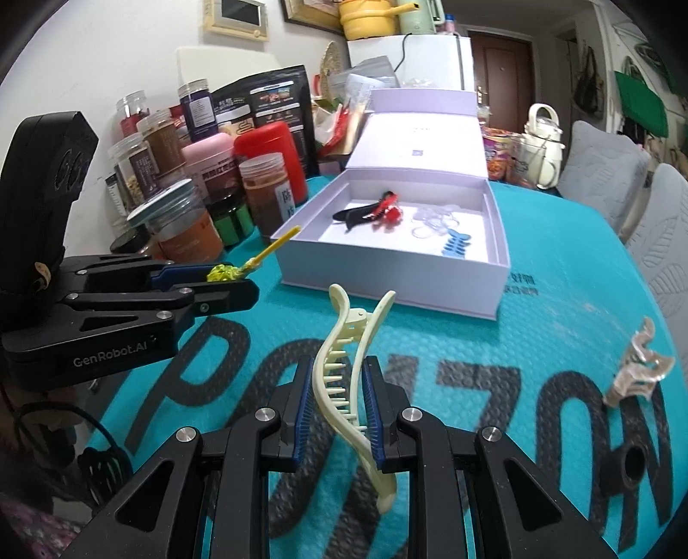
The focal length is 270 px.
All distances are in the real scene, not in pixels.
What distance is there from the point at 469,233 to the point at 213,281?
301 mm

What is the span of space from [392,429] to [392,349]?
0.136 meters

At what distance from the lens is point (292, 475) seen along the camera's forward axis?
0.461ft

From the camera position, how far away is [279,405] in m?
0.082

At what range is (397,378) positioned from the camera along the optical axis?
185 millimetres

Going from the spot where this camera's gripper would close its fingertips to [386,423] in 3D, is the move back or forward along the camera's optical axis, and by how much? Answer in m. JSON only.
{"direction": "back", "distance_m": 0.057}

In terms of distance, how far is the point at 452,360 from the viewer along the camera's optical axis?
18.7 centimetres

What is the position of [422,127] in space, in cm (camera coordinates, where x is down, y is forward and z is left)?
(-30.5, 40.1, -15.6)

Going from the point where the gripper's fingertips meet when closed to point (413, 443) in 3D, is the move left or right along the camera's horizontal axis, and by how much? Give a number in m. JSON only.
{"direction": "right", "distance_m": 0.021}

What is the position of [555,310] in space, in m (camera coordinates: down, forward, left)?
(0.017, 0.196, -0.215)

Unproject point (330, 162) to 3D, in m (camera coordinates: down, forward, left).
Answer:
(-0.265, 0.492, 0.015)

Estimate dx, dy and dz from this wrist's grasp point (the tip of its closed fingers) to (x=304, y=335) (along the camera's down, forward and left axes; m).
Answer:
(0.000, 0.100, 0.030)

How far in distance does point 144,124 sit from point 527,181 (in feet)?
2.202

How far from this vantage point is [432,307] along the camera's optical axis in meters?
0.226

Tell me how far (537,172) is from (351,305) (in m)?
0.470

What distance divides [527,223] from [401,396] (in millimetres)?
364

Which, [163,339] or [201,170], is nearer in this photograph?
[163,339]

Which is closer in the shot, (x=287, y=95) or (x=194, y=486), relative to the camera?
(x=194, y=486)

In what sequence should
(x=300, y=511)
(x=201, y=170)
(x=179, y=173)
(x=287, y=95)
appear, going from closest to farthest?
(x=300, y=511) < (x=179, y=173) < (x=201, y=170) < (x=287, y=95)

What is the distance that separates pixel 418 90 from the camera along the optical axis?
401mm

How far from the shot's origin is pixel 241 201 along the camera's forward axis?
1.206ft

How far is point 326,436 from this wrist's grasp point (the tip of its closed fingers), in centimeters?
6.7

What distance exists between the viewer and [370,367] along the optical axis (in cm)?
10.6

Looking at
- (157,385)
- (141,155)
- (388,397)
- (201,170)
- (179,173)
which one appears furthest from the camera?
(201,170)

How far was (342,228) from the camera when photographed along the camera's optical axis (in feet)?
1.156

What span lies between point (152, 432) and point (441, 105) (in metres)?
0.667

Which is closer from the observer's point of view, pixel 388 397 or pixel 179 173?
pixel 388 397
